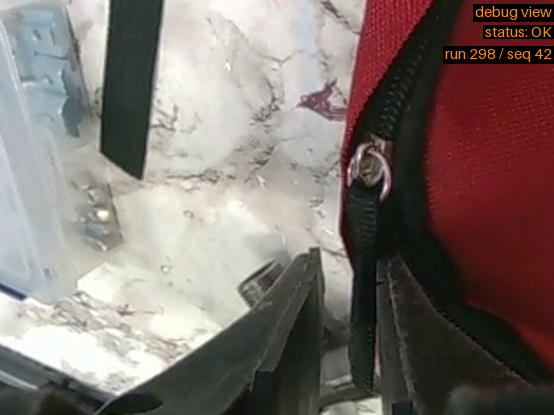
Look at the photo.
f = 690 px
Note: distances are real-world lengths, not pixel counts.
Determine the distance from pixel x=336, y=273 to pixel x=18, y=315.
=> 279 millimeters
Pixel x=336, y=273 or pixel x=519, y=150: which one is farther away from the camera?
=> pixel x=336, y=273
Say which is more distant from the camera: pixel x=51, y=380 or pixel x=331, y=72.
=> Pixel x=51, y=380, it's more distant.
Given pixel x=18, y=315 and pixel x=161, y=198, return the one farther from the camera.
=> It would be pixel x=18, y=315.
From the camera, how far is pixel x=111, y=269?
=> 373 millimeters or so.
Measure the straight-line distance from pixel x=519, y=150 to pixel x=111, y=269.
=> Roughly 273 millimeters in a straight line.
